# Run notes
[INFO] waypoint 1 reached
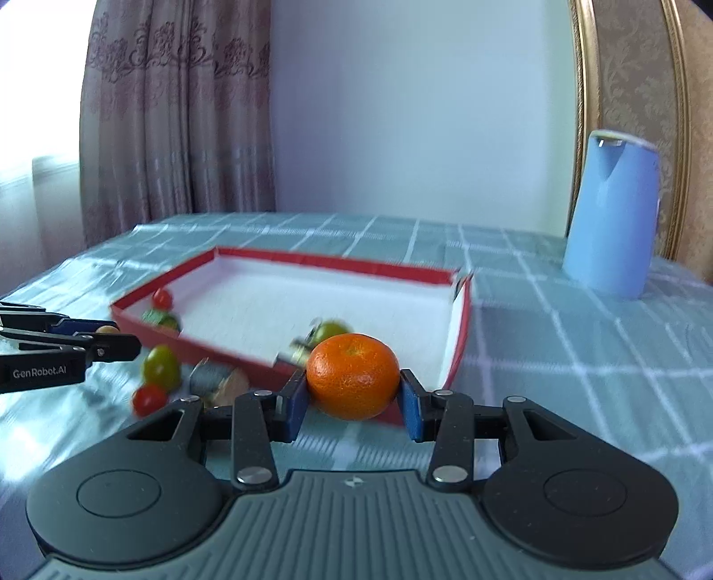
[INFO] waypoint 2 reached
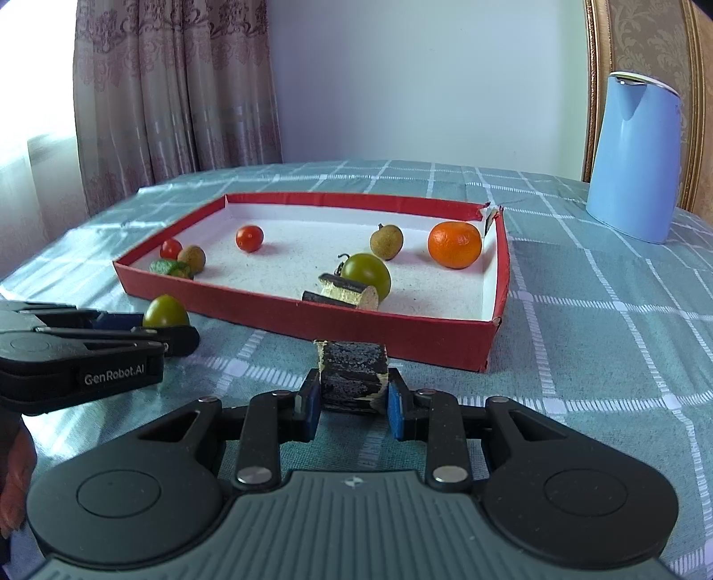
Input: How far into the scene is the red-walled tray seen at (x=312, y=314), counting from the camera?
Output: around 186 millimeters
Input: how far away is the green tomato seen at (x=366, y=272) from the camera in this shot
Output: around 217 millimeters
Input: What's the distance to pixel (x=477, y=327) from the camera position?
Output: around 158 millimeters
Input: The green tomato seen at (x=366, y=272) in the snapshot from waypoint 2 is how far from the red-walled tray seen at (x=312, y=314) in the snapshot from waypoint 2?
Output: around 51 millimeters
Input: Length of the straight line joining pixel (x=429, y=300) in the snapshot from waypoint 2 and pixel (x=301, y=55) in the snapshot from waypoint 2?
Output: around 1331 millimeters
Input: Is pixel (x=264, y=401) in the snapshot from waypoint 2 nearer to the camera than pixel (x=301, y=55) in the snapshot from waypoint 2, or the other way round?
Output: pixel (x=264, y=401) in the snapshot from waypoint 2
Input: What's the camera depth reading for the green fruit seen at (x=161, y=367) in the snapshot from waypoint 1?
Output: around 210 millimeters
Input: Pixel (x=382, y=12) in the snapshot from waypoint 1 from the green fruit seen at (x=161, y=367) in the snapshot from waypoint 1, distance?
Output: around 1358 millimeters
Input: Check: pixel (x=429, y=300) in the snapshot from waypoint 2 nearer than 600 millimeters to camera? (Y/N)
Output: Y
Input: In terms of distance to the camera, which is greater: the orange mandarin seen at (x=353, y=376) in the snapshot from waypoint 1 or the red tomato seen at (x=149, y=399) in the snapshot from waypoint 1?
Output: the red tomato
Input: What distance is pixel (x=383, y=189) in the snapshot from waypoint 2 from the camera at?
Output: around 472 millimeters
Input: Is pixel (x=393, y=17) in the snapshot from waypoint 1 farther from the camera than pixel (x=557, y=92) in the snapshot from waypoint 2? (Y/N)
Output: Y
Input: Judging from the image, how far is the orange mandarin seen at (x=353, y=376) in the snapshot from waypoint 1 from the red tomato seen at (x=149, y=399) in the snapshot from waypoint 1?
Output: around 156 millimeters
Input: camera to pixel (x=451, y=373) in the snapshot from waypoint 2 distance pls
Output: around 175 millimeters
